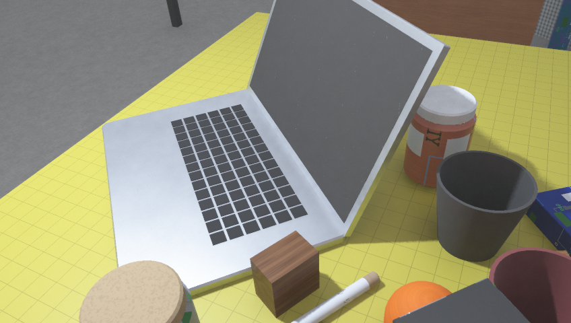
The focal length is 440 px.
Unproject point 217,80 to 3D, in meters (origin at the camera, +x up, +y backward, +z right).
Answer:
(0.145, -0.784, -0.122)

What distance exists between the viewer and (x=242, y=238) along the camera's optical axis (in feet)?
1.56

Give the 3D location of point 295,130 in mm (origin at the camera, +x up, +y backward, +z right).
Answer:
(40, -576, 14)

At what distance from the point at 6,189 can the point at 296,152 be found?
1784 mm

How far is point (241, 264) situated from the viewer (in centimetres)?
44.8

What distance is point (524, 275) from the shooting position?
0.35m

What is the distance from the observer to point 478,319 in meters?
0.23

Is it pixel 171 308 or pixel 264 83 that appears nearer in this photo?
pixel 171 308

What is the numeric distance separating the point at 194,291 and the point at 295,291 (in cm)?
10.2

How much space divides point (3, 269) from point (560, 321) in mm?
540

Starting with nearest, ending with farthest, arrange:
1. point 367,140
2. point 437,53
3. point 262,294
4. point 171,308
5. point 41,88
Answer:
point 171,308
point 437,53
point 262,294
point 367,140
point 41,88

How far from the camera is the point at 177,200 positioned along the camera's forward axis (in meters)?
0.53

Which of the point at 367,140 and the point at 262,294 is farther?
the point at 367,140

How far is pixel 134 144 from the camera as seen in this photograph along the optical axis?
0.62 m

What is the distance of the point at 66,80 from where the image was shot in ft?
8.65

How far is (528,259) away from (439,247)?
0.13 meters

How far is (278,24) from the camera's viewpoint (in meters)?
0.64
